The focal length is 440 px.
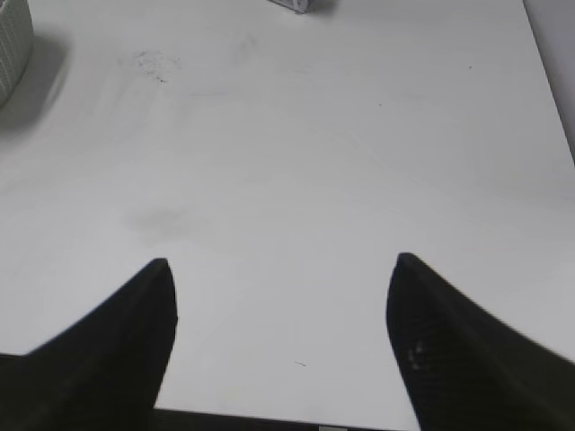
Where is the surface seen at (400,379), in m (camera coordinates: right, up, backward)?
(0.076, -0.124, -0.306)

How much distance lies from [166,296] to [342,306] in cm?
23.9

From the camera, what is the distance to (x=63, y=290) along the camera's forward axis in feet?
1.065

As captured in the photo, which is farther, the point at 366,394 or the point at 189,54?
the point at 189,54

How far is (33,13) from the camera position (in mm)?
483

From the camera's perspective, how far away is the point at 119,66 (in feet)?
1.470

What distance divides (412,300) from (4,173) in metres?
0.386

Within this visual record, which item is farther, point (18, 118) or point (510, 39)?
point (510, 39)

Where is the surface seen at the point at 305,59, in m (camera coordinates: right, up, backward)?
(0.018, 0.149, -0.471)

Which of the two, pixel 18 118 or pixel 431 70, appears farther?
pixel 431 70

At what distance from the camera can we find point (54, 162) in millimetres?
383

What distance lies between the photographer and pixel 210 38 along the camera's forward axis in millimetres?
479

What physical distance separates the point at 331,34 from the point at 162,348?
1.485ft

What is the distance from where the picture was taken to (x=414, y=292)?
0.330 feet

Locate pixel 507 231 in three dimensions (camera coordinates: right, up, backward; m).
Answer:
(0.184, -0.027, -0.374)

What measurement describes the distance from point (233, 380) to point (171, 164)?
0.189 meters

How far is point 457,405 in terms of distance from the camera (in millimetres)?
80

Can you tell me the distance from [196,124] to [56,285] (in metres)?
0.182

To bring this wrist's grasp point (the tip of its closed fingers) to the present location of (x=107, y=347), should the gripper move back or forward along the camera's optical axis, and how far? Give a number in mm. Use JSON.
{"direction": "back", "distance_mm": 44}

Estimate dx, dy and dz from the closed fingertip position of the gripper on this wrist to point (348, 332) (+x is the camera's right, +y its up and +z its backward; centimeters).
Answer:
(4.4, -7.1, -20.0)

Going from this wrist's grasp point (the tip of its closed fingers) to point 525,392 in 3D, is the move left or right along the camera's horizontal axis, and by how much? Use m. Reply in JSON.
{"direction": "right", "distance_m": 0.034}

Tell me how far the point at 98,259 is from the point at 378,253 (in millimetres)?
219

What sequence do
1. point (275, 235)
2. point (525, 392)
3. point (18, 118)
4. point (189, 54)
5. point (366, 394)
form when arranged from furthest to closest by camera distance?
point (189, 54) > point (18, 118) > point (275, 235) > point (366, 394) > point (525, 392)

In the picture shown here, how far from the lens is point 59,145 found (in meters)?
0.393

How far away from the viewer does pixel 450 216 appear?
378 millimetres

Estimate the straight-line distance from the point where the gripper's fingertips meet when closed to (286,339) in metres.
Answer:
0.208

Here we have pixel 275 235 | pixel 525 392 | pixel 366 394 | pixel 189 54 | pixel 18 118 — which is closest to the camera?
pixel 525 392
